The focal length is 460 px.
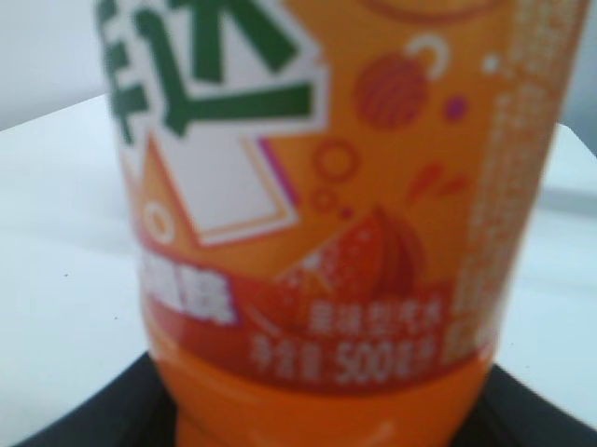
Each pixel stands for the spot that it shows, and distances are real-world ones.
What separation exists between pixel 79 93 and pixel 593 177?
0.642 metres

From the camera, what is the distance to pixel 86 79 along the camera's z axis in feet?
2.066

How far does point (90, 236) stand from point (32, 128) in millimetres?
251

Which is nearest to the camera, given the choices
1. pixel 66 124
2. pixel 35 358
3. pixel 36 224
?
pixel 35 358

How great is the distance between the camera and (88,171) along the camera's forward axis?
0.465 metres

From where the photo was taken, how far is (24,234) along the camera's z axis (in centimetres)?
37.5

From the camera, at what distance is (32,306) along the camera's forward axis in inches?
12.20

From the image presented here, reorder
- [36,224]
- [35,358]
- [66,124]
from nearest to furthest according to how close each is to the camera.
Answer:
1. [35,358]
2. [36,224]
3. [66,124]

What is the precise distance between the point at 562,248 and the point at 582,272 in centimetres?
3.3

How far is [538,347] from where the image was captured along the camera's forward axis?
0.299m

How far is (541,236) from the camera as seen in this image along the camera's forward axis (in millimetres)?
407

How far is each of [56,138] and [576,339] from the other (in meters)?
0.534

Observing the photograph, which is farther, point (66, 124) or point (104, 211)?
point (66, 124)

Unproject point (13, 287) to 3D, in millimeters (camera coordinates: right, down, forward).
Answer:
(-199, 55, 324)

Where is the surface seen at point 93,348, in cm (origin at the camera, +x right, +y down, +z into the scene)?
(-12.5, 8.6, 28.3)

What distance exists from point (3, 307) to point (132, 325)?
8.9cm

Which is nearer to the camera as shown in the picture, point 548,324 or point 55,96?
point 548,324

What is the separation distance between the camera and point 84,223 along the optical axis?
0.392 meters

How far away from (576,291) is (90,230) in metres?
0.385

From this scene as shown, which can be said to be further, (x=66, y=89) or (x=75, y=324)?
(x=66, y=89)

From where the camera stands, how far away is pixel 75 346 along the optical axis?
0.284 m

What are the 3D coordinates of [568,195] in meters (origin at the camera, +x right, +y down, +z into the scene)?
(0.274, -0.013, 0.470)

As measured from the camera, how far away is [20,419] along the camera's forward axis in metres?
0.241
